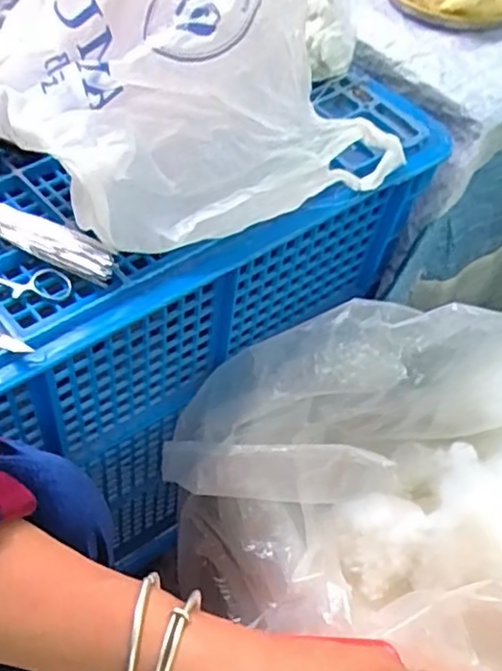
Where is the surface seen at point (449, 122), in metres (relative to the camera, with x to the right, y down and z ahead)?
(0.166, -0.176, 0.696)

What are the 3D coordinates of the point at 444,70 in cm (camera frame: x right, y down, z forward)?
(16.0, -22.1, 70.4)

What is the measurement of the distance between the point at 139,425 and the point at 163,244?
177 mm

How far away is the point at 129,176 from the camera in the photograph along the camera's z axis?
0.51 m

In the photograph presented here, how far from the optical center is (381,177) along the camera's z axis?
0.60m

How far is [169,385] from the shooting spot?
598 mm

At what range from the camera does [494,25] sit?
0.76 m

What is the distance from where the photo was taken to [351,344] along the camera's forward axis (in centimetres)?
55.5

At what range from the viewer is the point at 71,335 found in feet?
1.51

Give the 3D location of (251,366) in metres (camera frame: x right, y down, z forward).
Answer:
(-0.005, 0.033, 0.570)

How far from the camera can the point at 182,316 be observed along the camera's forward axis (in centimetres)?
54.8

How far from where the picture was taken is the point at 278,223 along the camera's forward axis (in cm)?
55.5

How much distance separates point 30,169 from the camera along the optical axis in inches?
23.04

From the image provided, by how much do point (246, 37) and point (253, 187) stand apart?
3.57 inches

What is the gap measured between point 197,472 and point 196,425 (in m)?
0.06

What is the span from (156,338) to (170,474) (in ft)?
0.43

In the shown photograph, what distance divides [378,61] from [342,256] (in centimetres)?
18.9

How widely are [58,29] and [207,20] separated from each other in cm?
11.7
